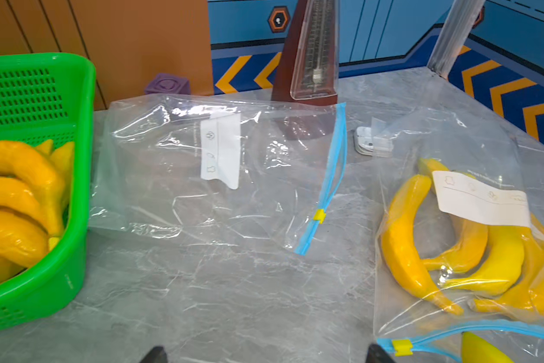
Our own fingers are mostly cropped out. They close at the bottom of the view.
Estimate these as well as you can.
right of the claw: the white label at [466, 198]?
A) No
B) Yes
B
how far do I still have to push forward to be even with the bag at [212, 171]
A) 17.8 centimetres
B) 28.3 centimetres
B
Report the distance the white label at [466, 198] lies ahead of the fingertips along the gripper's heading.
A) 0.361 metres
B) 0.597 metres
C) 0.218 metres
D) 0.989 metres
C
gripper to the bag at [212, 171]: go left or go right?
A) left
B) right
A
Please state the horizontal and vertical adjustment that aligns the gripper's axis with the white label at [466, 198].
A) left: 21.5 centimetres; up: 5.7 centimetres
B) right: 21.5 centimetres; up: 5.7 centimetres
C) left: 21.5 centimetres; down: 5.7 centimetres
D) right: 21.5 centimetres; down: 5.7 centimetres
D
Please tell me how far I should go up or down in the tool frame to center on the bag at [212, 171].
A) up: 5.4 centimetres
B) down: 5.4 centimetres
B
